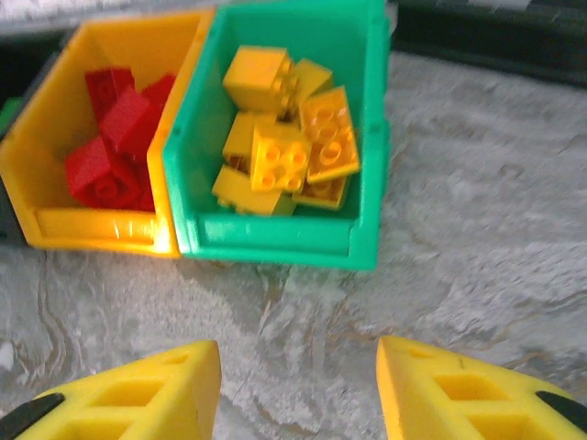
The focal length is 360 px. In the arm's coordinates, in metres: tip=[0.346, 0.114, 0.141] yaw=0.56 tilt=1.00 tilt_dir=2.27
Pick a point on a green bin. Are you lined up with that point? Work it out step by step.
Green bin: at (276, 236)
Going straight down, the gripper lands at: (345, 397)
Gap right in the picture ≈ -0.028 m
Gap up in the picture ≈ 0.081 m
Picture right, in the arm's axes = (cos(yaw), sin(yaw)) = (cos(0.56), sin(0.56)) = (0.847, 0.531)
Picture up, in the arm's axes = (-sin(yaw), cos(yaw)) = (-0.531, 0.847)
Move = gap right × picture right + gap up × picture up = -0.028 × (0.847, 0.531) + 0.081 × (-0.531, 0.847) = (-0.067, 0.054) m
Goal = tip + move = (0.346, 0.114) + (-0.067, 0.054) = (0.279, 0.168) m
Length of the move = √((-0.067)² + 0.054²) = 0.086 m
Lined up (within 0.02 m)? 0.086 ≥ 0.02, so no
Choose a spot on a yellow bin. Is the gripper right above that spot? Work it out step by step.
Yellow bin: at (92, 225)
Going straight down, the gripper lands at: (345, 397)
Gap right in the picture ≈ -0.154 m
Gap up in the picture ≈ 0.103 m
Picture right, in the arm's axes = (cos(yaw), sin(yaw)) = (cos(0.56), sin(0.56)) = (0.847, 0.531)
Picture up, in the arm's axes = (-sin(yaw), cos(yaw)) = (-0.531, 0.847)
Move = gap right × picture right + gap up × picture up = -0.154 × (0.847, 0.531) + 0.103 × (-0.531, 0.847) = (-0.185, 0.005) m
Goal = tip + move = (0.346, 0.114) + (-0.185, 0.005) = (0.161, 0.119) m
Length of the move = √((-0.185)² + 0.005²) = 0.185 m
Lined up (within 0.02 m)? 0.185 ≥ 0.02, so no
